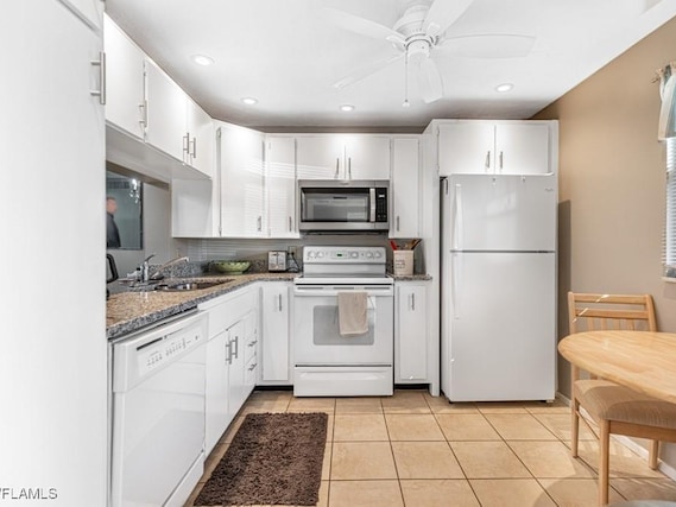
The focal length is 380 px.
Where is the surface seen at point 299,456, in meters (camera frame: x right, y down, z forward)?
(-0.21, 1.16, 2.16)

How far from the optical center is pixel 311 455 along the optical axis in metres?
2.17

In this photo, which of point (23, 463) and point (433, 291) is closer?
point (23, 463)

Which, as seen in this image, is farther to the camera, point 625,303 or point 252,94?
point 252,94

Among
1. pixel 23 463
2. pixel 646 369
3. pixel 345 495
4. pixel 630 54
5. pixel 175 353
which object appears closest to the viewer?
pixel 23 463

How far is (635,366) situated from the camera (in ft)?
4.05

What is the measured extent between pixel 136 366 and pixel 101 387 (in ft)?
0.43

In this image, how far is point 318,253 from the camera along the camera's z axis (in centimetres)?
347

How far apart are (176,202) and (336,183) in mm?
1375

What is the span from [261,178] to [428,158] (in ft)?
4.90

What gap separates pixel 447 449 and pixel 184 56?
292cm

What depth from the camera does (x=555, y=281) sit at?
9.28 feet

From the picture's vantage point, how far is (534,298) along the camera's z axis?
2.82 metres

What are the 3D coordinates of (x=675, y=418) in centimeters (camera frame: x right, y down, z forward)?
(139, 68, 149)

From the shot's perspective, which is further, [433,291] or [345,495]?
[433,291]

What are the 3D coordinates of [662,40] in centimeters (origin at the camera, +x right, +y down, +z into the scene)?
(176, -115, 197)

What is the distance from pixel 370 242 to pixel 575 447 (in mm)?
2287

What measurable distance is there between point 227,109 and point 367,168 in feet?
4.38

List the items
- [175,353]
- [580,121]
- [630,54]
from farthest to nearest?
1. [580,121]
2. [630,54]
3. [175,353]

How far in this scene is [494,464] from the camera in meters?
2.07

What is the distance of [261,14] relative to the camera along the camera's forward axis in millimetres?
1980

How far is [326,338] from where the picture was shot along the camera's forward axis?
120 inches

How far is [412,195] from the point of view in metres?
3.42
